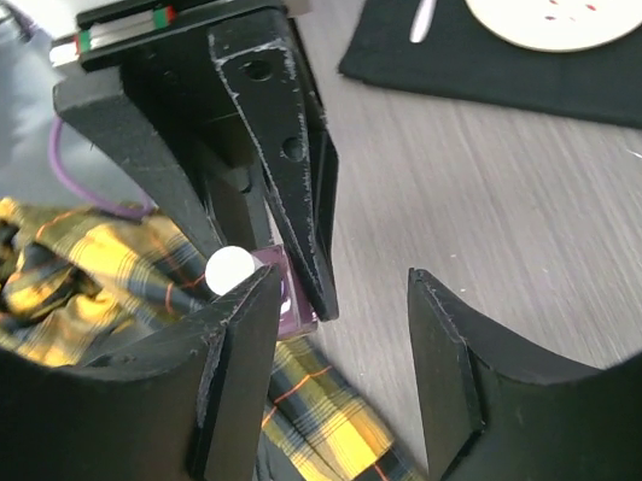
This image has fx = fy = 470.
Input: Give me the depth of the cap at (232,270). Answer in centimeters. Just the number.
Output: 14.5
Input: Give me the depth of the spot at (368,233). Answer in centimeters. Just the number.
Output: 48.0
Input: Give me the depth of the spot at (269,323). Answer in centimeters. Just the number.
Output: 13.9
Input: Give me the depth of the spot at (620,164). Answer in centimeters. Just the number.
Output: 43.1
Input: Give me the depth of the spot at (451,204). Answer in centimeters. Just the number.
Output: 46.5
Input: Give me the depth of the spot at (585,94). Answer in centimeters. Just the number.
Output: 44.6
